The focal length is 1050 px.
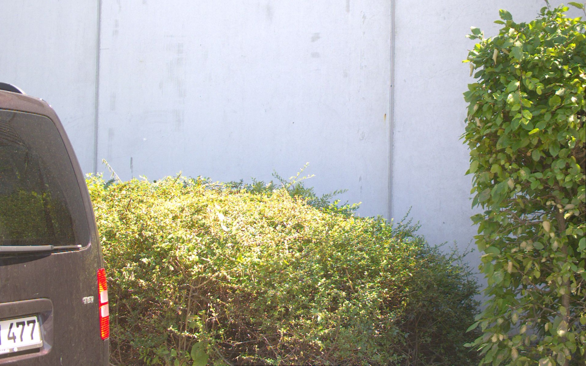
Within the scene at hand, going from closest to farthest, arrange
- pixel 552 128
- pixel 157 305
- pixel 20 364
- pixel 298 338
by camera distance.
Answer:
pixel 20 364 → pixel 552 128 → pixel 298 338 → pixel 157 305

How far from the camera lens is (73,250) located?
4430mm

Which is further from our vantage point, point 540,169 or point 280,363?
point 280,363

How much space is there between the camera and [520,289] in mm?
4696

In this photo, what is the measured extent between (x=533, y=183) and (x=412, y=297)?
1239 millimetres

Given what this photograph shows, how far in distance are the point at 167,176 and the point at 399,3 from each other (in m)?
2.44

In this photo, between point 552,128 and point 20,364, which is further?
point 552,128

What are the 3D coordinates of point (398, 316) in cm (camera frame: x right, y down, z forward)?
(58, 73, 562)

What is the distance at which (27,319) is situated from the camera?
3897mm

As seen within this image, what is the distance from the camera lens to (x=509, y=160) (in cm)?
444

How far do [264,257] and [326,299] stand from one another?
0.36 meters

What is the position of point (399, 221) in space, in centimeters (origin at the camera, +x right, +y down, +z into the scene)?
(76, 29, 739)

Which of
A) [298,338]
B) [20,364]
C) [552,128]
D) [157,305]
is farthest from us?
[157,305]

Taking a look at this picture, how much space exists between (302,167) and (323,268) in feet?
9.51

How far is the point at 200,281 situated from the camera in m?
5.09

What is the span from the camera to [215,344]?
5093mm

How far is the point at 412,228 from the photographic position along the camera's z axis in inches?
286

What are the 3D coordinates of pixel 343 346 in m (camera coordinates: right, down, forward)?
(0.24, 0.78, 4.88)

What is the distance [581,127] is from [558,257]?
1.84ft

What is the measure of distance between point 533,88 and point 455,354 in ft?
6.91

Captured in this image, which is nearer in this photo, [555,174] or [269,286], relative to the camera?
[555,174]

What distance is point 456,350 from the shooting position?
19.5ft

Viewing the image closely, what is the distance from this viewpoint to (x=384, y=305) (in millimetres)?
5264
